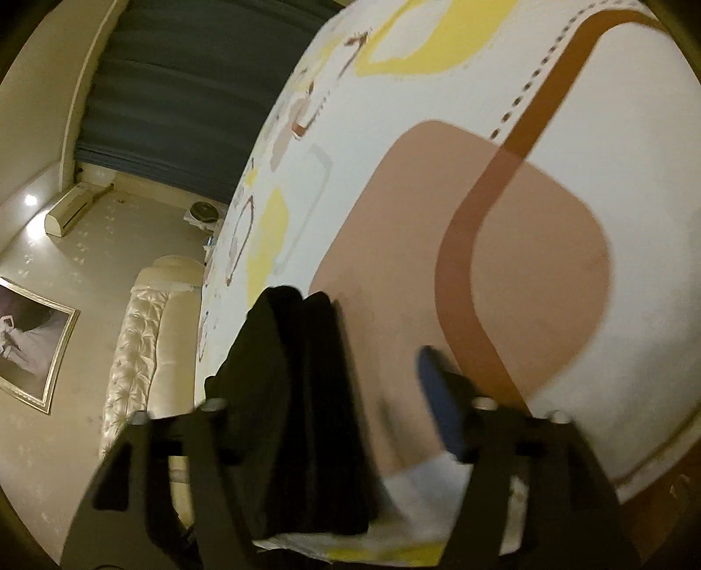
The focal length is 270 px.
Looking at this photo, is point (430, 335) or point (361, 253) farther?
point (361, 253)

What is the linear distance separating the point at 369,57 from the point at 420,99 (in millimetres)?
186

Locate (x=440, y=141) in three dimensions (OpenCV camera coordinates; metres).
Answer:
(0.054, -0.085, 0.140)

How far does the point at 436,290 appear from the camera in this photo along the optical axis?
0.126 m

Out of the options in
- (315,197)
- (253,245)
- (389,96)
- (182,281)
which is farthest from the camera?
(182,281)

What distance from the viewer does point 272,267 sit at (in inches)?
14.42

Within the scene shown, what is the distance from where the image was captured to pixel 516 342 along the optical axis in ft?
0.281

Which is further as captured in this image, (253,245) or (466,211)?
(253,245)

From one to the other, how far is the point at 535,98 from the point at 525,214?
66mm

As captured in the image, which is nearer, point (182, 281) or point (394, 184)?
point (394, 184)

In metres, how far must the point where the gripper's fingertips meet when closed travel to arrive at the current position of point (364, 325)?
0.040

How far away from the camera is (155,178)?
2500 mm

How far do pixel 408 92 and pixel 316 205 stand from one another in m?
0.150

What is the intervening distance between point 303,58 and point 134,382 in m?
1.906

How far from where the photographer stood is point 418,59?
0.169m

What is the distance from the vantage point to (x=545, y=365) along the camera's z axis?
2.90 inches

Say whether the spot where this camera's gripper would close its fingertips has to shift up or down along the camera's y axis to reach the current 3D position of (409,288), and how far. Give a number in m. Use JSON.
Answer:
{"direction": "up", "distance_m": 0.034}

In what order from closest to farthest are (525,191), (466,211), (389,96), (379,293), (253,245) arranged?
1. (525,191)
2. (466,211)
3. (379,293)
4. (389,96)
5. (253,245)

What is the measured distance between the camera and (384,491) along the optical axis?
4.51 inches

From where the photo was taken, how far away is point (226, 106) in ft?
7.249

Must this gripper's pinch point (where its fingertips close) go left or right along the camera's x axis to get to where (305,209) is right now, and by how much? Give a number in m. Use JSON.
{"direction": "left", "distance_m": 0.053}

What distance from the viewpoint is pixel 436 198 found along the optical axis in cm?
13.7

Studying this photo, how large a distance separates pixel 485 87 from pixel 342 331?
18.4 centimetres

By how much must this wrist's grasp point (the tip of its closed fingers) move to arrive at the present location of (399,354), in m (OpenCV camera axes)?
(0.025, 0.001, 0.007)

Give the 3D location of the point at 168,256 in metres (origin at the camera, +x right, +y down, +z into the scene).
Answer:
(-1.543, -0.228, 1.918)

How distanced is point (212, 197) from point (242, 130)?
3.017 feet

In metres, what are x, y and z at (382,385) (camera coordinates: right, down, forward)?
(0.018, 0.056, 0.141)
